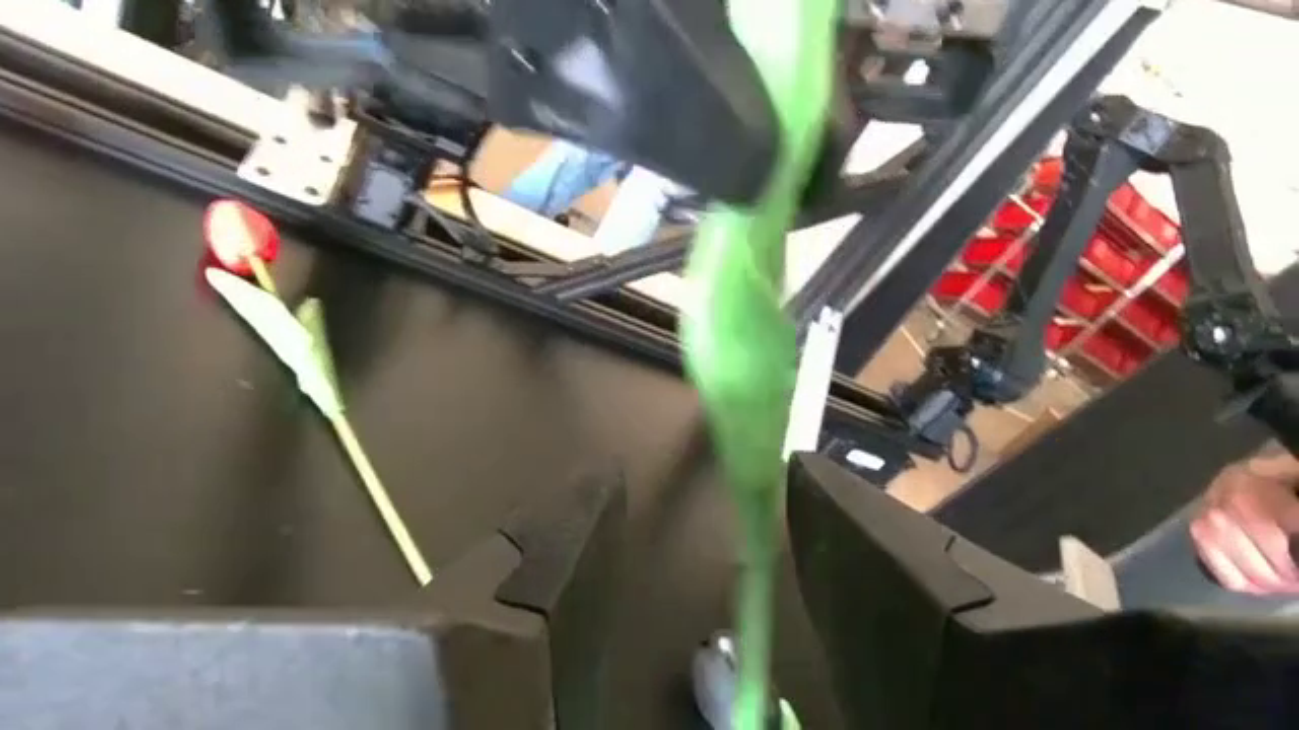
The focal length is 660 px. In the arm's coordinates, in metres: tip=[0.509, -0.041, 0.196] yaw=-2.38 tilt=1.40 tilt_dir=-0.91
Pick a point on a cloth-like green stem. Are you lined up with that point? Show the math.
Cloth-like green stem: at (737, 327)
Spot straight below the gripper: (714, 485)
Error right in the picture ≈ -0.011 m, after correcting for the viewing angle (in raw pixels, the point is right of the landing spot)
Error up in the picture ≈ 0.004 m
Picture right, in the arm's axes = (cos(yaw), sin(yaw)) = (cos(-2.38), sin(-2.38)) = (-0.724, -0.690)
Picture up, in the arm's axes = (-sin(yaw), cos(yaw)) = (0.690, -0.724)
Move = error right · picture right + error up · picture up = -0.011 · (-0.724, -0.690) + 0.004 · (0.690, -0.724) = (0.011, 0.005) m
Goal = tip + move = (0.509, -0.041) + (0.011, 0.005) = (0.520, -0.036) m
Length of the move = √(0.011² + 0.005²) = 0.012 m
Lined up (within 0.02 m)? 0.012 < 0.02, so yes
